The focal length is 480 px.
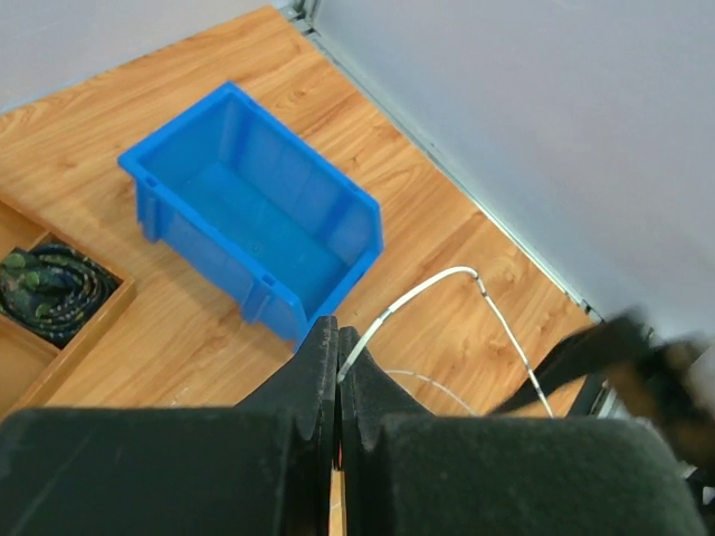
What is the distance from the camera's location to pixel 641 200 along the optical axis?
2.122ft

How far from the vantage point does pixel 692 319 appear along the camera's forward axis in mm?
697

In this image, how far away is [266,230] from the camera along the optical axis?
0.57 metres

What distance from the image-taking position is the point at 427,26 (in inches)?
27.05

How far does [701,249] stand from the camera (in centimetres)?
63.6

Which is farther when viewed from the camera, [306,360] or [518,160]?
[518,160]

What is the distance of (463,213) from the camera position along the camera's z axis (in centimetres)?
69.7

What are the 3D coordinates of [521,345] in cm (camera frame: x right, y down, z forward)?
(21.6, 10.3, 64.6)

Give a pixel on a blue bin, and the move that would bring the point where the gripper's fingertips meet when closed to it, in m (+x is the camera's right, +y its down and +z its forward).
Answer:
(249, 212), offset (-0.122, -0.085, 0.418)

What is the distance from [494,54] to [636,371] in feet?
1.72

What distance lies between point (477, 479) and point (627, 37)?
65.6 cm

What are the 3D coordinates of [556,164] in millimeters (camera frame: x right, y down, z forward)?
(281, -146, 691)

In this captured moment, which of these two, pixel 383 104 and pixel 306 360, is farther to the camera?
pixel 383 104

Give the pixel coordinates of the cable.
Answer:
[416,292]

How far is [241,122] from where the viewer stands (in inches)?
20.23

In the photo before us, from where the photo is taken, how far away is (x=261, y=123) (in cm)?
50.1

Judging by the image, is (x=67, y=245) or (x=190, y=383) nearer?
(x=67, y=245)

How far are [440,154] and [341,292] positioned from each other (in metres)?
0.39

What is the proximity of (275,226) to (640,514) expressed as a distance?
1.829 ft
